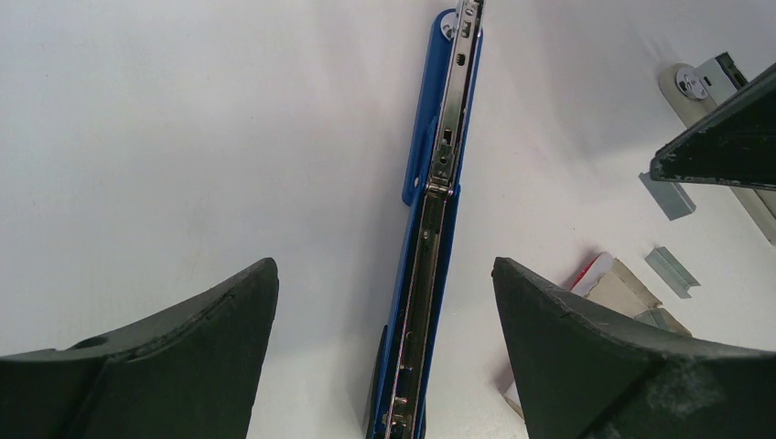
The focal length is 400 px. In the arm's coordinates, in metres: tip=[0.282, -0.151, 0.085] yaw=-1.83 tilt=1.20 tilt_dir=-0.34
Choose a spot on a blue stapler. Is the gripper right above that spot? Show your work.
Blue stapler: at (432, 187)
Going straight down, the gripper lands at: (362, 294)
Offset right in the image ≈ 0.034 m
Offset up in the image ≈ 0.055 m
Image right, in the arm's axes = (cos(yaw), sin(yaw)) = (cos(-1.83), sin(-1.83)) = (-0.256, -0.967)
Image up, in the arm's axes = (-sin(yaw), cos(yaw)) = (0.967, -0.256)
Move = offset right × image right + offset up × image up = 0.034 × (-0.256, -0.967) + 0.055 × (0.967, -0.256) = (0.044, -0.047) m
Goal = tip + move = (0.282, -0.151) + (0.044, -0.047) = (0.326, -0.198) m
Distance to move = √(0.044² + (-0.047)²) = 0.064 m
Lined up (within 0.02 m)? 0.064 ≥ 0.02, so no
